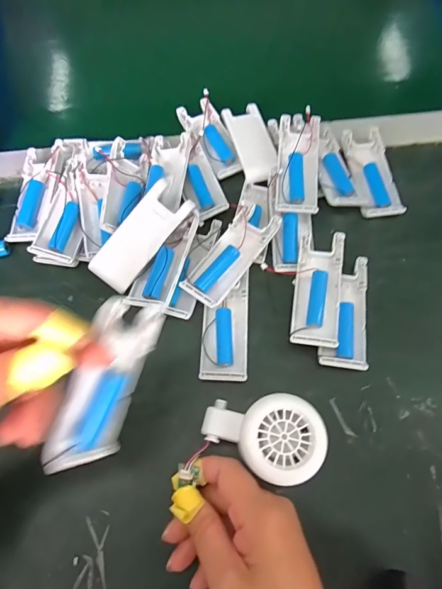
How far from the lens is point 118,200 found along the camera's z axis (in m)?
0.351

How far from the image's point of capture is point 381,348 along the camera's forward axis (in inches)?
12.87

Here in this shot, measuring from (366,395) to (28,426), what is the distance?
0.823ft

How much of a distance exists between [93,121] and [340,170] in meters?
0.613

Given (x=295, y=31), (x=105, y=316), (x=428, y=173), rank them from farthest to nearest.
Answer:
1. (x=295, y=31)
2. (x=428, y=173)
3. (x=105, y=316)

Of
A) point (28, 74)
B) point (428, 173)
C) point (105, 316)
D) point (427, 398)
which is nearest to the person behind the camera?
point (105, 316)

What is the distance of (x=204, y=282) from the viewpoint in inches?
13.10

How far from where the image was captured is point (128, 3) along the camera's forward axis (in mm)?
688

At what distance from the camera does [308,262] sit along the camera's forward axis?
0.347 metres

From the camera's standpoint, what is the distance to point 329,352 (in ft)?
1.065

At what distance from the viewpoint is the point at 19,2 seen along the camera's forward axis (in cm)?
59.1

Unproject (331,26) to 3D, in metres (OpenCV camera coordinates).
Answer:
(0.227, -0.549, 0.777)

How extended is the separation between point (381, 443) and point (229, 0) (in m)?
0.807

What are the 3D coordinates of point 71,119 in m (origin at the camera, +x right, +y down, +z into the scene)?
(-0.304, -0.357, 0.771)

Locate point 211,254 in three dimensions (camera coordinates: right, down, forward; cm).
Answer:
(-0.8, -3.7, 34.9)

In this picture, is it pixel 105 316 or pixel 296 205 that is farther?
pixel 296 205

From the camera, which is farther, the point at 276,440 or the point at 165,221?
the point at 165,221

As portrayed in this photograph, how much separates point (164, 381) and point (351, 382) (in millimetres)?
157

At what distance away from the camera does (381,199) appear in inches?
14.92

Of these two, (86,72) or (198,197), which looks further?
(86,72)

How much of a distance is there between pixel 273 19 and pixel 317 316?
0.723m

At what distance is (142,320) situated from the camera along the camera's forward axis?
0.761 feet

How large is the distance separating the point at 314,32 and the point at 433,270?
677 millimetres
